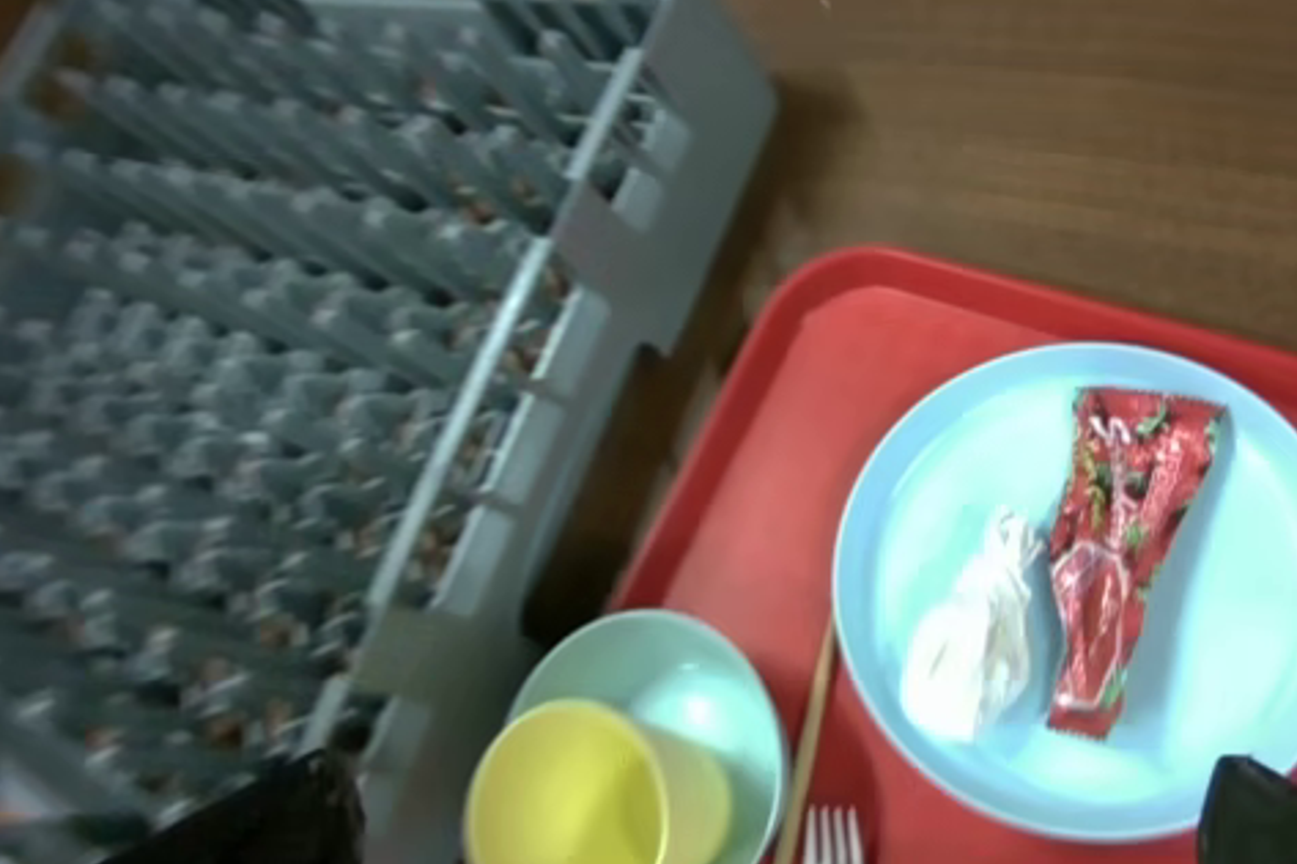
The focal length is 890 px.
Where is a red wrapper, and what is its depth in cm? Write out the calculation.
Pixel: (1114, 538)
Opposite edges: (1082, 734), (1152, 393)
Size in pixels = √((1152 − 1082)² + (734 − 393)²) = 348 px
True size ≈ 13.2 cm
Distance = focal length × true size ÷ size in pixels = 890 × 13.2 ÷ 348 = 33.8 cm
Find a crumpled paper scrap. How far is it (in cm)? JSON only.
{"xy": [974, 637], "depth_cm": 34.0}
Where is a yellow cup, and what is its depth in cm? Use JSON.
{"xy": [568, 818], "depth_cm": 31.7}
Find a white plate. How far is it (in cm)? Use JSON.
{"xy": [1227, 637], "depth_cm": 31.7}
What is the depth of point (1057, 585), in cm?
33.6
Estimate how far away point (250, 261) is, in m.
0.548
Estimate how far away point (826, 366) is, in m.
0.411
